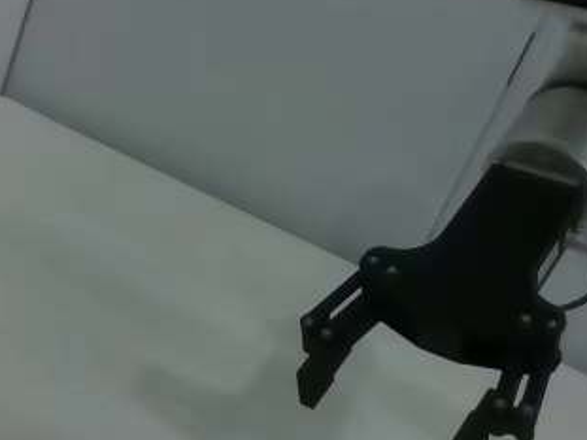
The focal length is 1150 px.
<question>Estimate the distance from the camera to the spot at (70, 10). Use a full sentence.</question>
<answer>The spot at (70, 10) lies at roughly 97.3 cm from the camera.</answer>
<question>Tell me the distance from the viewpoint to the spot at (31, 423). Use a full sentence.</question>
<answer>Seen from the camera, the spot at (31, 423) lies at a depth of 54.6 cm.</answer>
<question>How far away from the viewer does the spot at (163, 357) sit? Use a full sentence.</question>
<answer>Relative to the camera, the spot at (163, 357) sits at a depth of 67.0 cm.</answer>
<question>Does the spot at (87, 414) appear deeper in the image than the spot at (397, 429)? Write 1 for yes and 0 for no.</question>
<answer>0</answer>
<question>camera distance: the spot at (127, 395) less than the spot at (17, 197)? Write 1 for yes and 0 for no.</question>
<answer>1</answer>
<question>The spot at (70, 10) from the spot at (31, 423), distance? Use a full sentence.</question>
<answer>Between the spot at (70, 10) and the spot at (31, 423), the distance is 51.2 cm.</answer>
